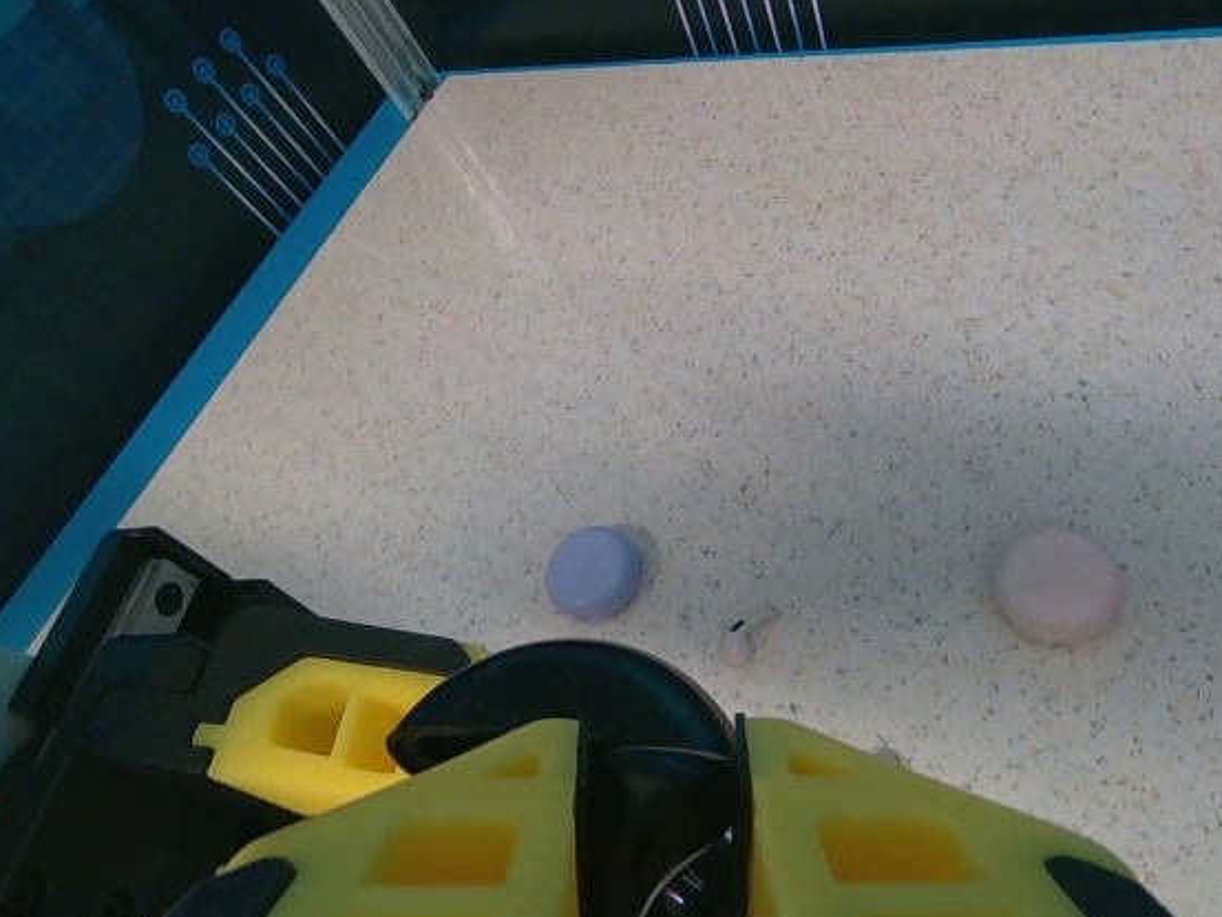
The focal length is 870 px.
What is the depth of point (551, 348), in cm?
56.4
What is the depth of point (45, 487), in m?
0.67
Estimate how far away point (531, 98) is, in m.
0.74
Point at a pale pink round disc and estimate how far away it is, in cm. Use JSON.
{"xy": [1057, 591], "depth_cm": 35.0}
